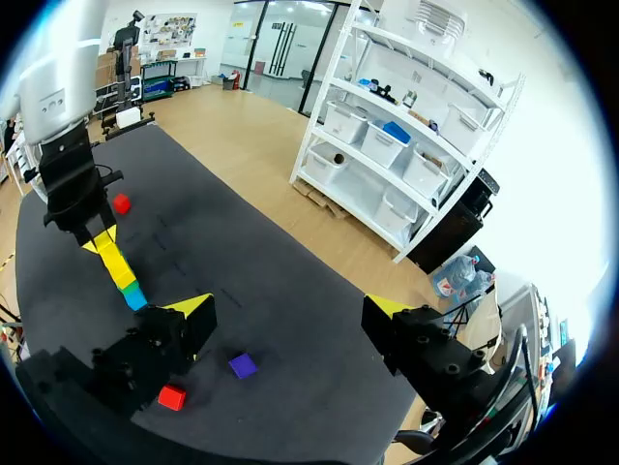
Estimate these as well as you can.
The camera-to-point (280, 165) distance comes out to 190 centimeters.
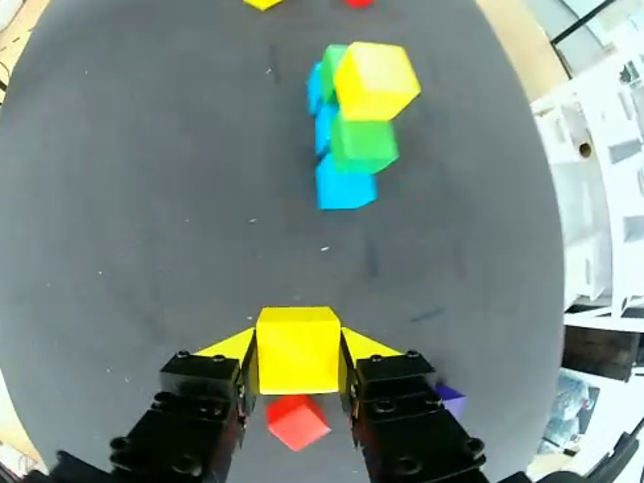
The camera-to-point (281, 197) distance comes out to 19 centimeters.
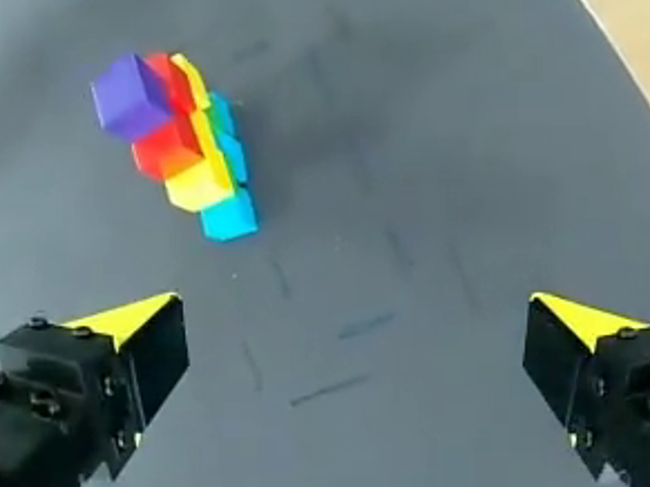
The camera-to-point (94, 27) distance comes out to 41 centimeters.
